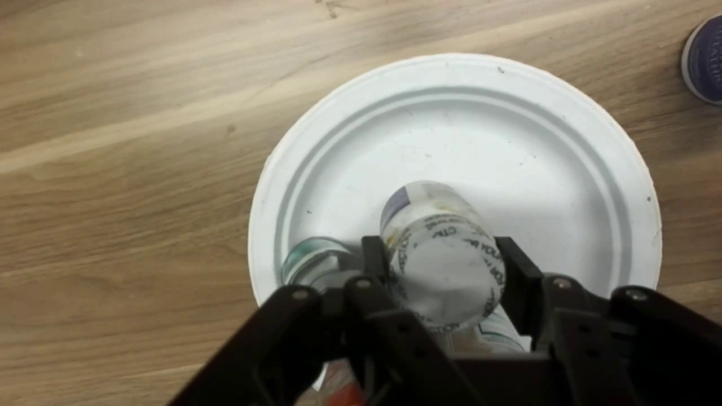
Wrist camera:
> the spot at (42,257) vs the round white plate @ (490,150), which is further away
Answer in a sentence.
Comparing how far the spot at (42,257) and the round white plate @ (490,150) are from the camera, the farther is the spot at (42,257).
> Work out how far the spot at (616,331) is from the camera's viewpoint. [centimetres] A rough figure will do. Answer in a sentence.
From the lens, the spot at (616,331) is about 11 centimetres away.
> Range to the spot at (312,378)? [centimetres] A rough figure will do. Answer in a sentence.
The spot at (312,378) appears at a camera distance of 12 centimetres.
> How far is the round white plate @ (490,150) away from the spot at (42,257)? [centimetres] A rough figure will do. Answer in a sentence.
The distance of the round white plate @ (490,150) from the spot at (42,257) is about 29 centimetres.
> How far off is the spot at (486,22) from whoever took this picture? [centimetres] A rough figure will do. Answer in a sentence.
From where the picture was taken, the spot at (486,22) is about 22 centimetres away.
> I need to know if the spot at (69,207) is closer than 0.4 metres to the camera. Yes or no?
Yes
